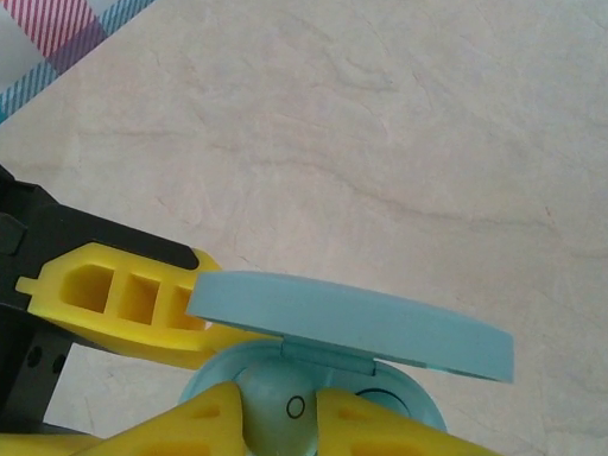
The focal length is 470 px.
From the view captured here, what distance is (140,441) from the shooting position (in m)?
0.067

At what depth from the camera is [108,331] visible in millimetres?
99

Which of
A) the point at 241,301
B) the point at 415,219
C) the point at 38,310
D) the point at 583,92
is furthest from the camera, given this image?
the point at 583,92

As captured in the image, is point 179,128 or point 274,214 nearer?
point 274,214

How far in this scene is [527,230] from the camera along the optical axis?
1.381ft

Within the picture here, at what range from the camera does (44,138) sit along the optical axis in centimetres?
51.6

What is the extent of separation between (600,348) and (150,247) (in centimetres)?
39.1

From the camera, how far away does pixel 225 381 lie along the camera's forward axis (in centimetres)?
9.0

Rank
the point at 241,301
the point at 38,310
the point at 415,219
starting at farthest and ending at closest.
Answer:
the point at 415,219, the point at 38,310, the point at 241,301

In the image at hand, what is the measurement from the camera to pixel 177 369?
0.399m

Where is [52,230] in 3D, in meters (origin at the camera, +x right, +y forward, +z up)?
(-0.057, 0.102, -0.001)

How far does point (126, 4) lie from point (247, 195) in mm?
371

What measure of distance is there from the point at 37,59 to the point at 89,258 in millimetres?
600

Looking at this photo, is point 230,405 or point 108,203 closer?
point 230,405

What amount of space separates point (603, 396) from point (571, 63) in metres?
0.320

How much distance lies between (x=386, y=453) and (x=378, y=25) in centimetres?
53.4

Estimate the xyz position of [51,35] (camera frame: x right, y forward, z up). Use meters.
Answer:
(-0.319, 0.571, 0.244)

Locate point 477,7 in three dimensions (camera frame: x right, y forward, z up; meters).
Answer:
(0.190, 0.528, 0.242)

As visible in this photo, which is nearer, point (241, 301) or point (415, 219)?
point (241, 301)

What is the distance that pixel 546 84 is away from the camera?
1.572ft

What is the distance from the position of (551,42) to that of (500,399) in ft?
1.197

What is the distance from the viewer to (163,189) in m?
0.473

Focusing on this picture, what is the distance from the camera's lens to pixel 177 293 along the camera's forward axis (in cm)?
10.7
